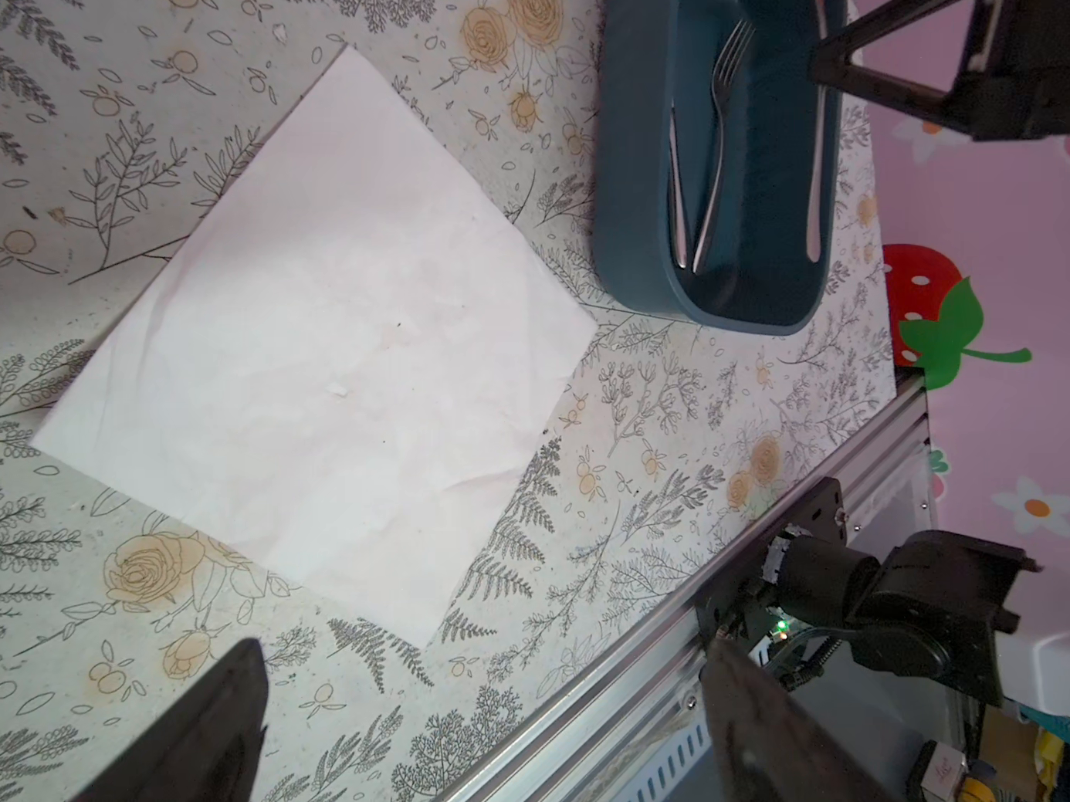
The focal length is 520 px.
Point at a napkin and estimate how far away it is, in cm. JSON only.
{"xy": [316, 397], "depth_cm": 23.8}
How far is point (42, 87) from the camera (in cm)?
18.4
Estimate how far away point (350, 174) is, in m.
0.24
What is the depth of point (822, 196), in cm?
33.6
